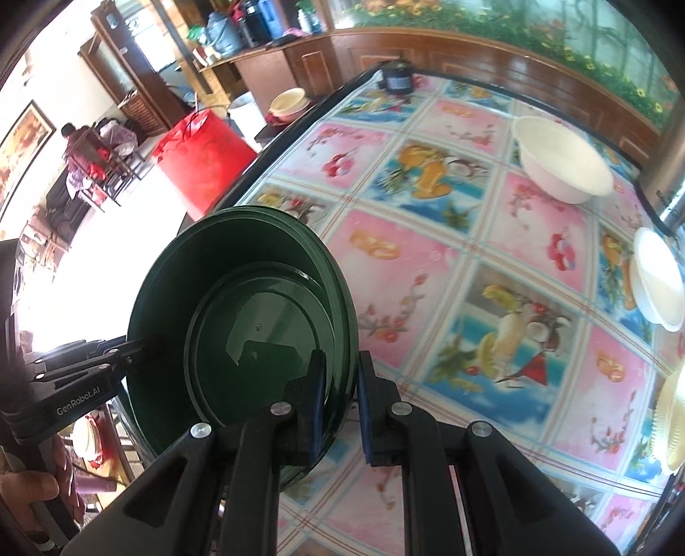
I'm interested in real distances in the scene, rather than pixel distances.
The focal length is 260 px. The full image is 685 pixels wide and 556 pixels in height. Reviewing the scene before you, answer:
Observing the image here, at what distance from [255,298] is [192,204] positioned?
541 millimetres

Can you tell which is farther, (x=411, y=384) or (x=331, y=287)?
(x=411, y=384)

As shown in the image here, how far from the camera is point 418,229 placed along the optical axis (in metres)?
0.251

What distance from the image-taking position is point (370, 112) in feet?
1.169

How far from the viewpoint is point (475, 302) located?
21.0 cm

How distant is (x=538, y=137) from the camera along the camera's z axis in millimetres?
234

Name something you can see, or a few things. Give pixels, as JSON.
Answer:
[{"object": "bench", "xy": [104, 158]}]

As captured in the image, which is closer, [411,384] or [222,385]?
[222,385]

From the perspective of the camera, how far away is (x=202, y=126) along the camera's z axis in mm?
444

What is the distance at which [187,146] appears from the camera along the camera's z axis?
44.3 cm

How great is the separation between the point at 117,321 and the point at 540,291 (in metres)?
2.092

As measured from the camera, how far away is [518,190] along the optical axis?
243 millimetres

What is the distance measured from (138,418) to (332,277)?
0.162 metres

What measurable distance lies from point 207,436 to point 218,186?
649mm

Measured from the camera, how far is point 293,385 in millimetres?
93

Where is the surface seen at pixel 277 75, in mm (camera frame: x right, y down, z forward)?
(-334, -1147, 1033)

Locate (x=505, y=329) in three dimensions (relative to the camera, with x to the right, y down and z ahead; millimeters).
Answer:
(144, 35, 194)
